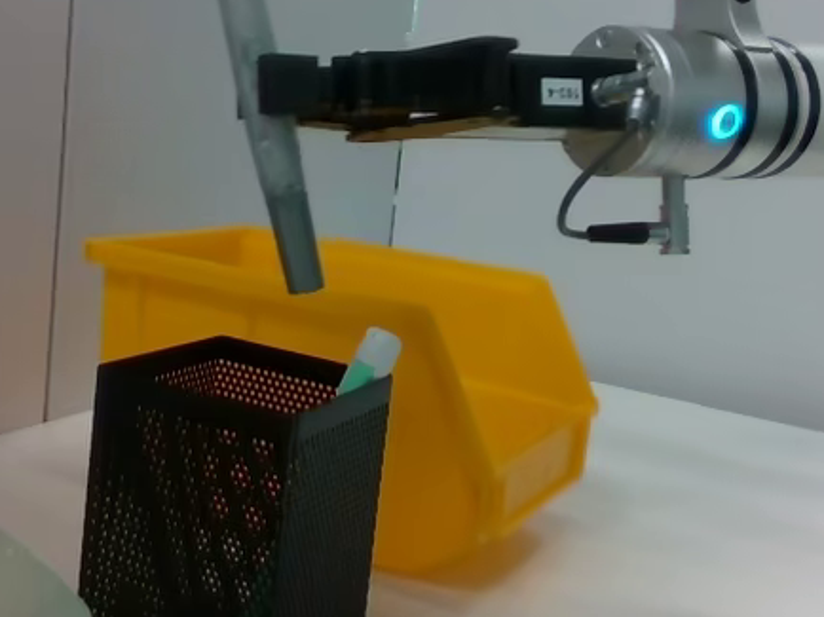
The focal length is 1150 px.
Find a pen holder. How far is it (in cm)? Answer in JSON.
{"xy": [236, 473], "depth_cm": 34.2}
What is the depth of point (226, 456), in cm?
34.3
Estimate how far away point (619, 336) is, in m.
0.922
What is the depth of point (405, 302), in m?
0.470
